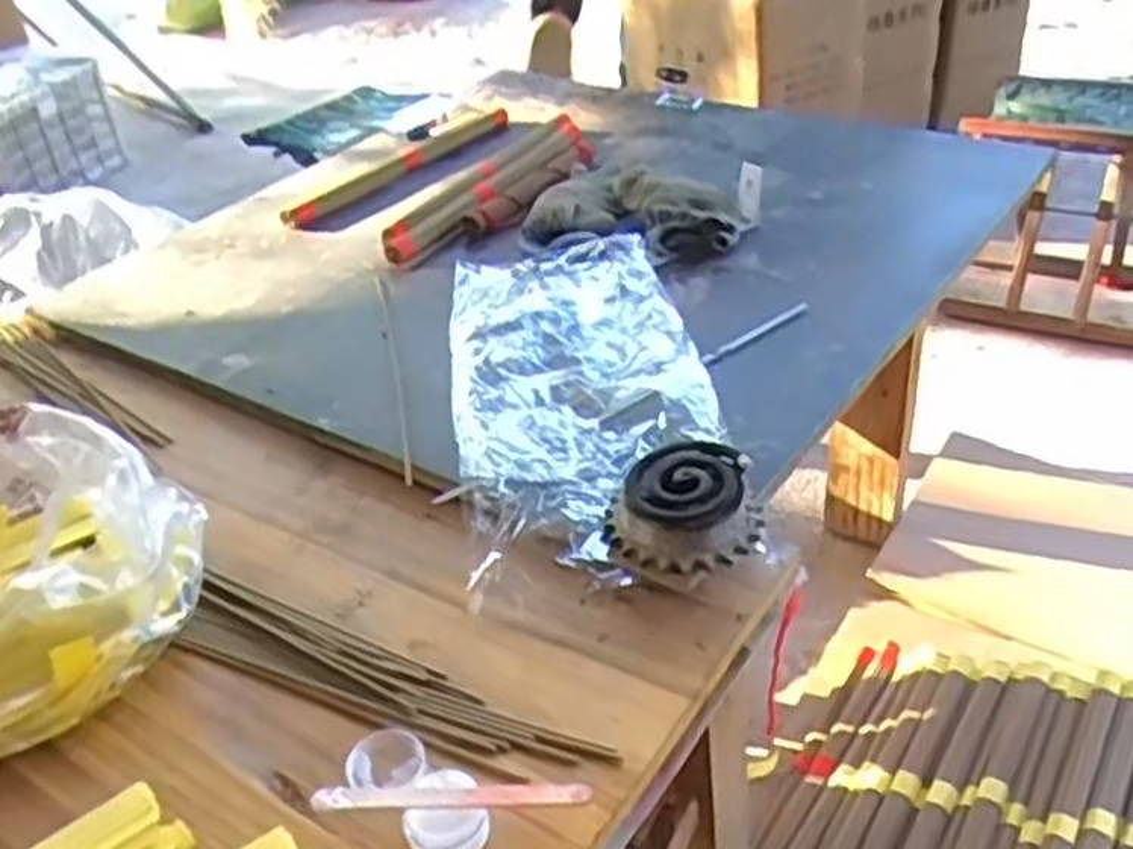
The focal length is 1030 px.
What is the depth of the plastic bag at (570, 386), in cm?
73.3
